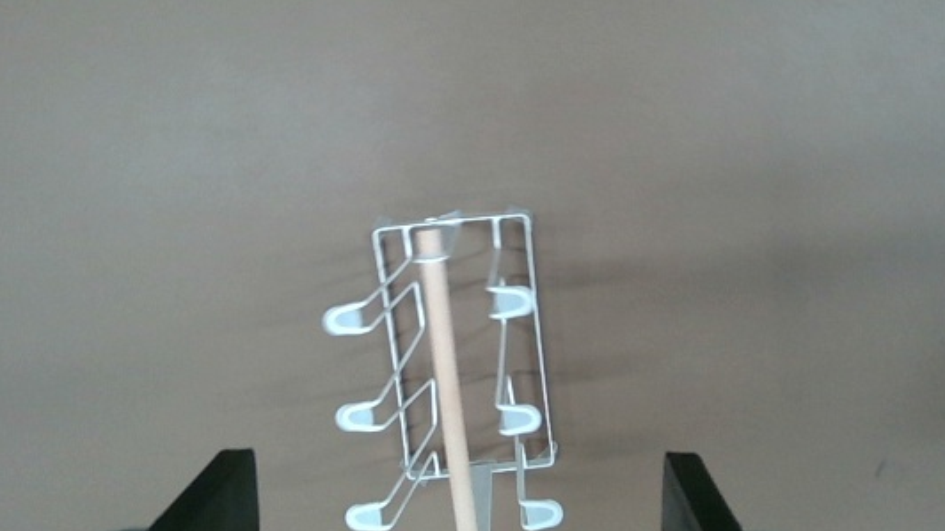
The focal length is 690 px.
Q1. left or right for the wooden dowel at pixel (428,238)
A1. left

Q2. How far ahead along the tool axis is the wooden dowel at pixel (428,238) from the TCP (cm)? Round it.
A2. 26

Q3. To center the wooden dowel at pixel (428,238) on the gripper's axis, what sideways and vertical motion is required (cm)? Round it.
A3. left: 4, up: 4

